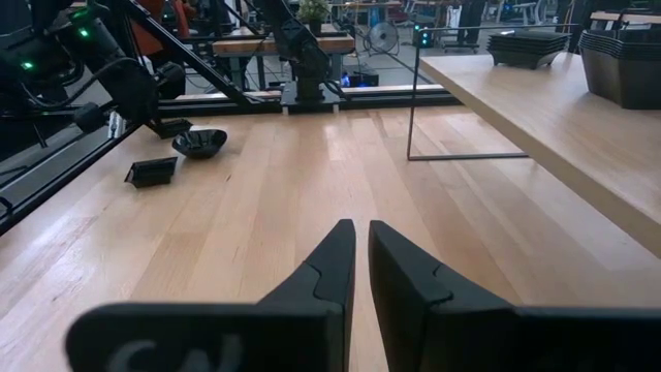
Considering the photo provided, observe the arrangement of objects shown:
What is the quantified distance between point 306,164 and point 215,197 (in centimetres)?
14.7

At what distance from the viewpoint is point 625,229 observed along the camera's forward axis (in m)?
0.172

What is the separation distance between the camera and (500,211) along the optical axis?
0.403m

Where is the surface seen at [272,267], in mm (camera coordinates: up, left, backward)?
(-78, 57, -331)

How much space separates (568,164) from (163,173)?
48.1 centimetres

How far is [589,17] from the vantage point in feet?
7.486

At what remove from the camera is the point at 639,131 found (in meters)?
0.260

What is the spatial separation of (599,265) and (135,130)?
767 millimetres

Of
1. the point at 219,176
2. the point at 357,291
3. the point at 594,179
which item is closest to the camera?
the point at 594,179

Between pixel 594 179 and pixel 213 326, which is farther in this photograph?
pixel 594 179

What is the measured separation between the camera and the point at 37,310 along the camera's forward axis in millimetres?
293

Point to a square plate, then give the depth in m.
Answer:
[153, 169], 0.494 m

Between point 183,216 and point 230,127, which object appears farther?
point 230,127

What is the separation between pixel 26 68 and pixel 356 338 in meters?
0.551

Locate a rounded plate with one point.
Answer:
(199,142)

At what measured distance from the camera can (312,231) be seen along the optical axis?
1.242 ft

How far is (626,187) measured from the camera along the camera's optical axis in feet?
0.606

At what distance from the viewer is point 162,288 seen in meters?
0.310

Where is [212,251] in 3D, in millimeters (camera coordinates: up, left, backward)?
(-67, 124, -353)
